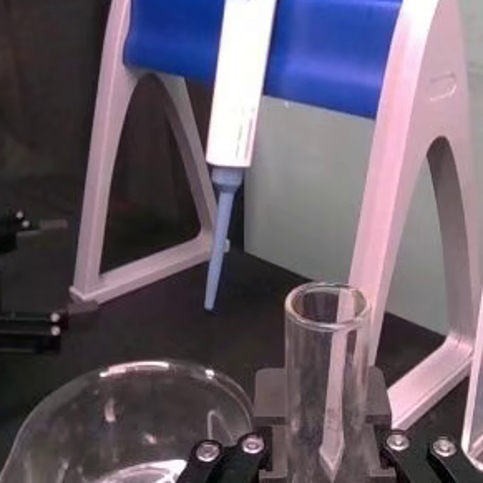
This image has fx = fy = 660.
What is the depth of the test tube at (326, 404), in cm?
13.5
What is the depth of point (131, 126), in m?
0.923
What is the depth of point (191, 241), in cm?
66.2
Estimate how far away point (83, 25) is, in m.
0.836
